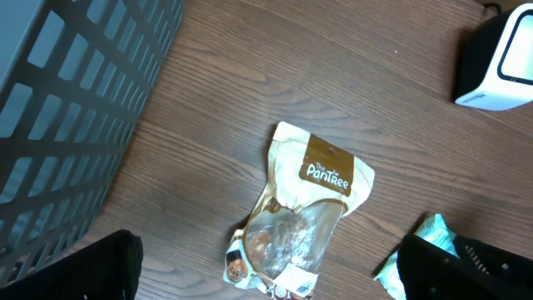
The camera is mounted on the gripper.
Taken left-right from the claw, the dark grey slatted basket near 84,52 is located 0.113 m to the left.
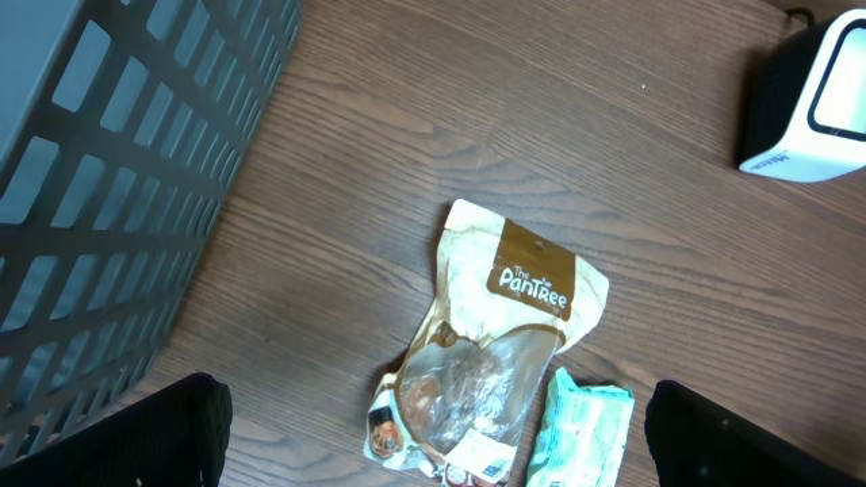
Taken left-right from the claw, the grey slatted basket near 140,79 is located 0.111 m to the left.
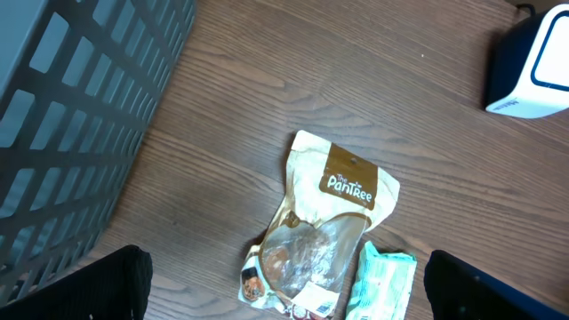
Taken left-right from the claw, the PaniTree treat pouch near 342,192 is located 0.065 m to the right.
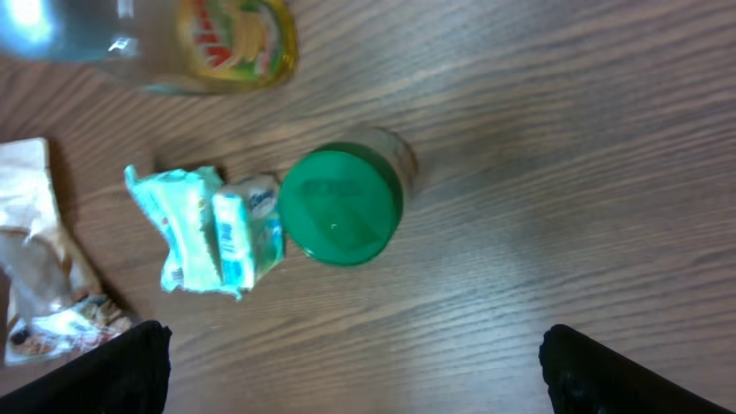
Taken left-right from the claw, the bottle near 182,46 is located 0.078 m to the left.
